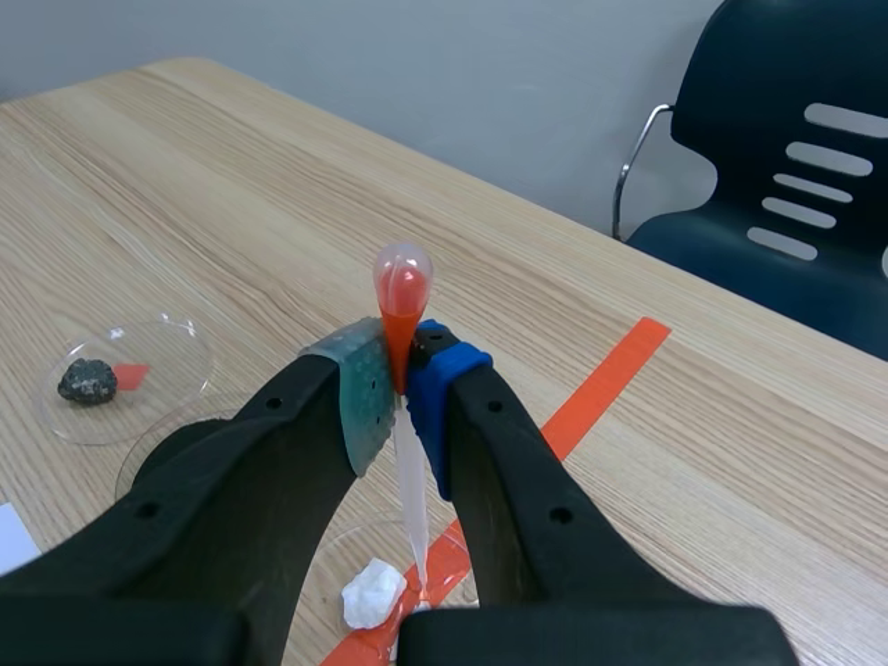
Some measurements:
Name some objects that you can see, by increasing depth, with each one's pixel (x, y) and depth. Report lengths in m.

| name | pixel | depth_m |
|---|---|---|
| white lump | [369, 598] | 0.217 |
| clear petri dish | [319, 625] | 0.221 |
| orange tape strip | [447, 559] | 0.241 |
| black rock | [86, 382] | 0.286 |
| clear petri dish | [203, 408] | 0.297 |
| orange tape strip | [129, 376] | 0.310 |
| clear petri dish | [161, 366] | 0.318 |
| dark blue chair | [787, 100] | 0.738 |

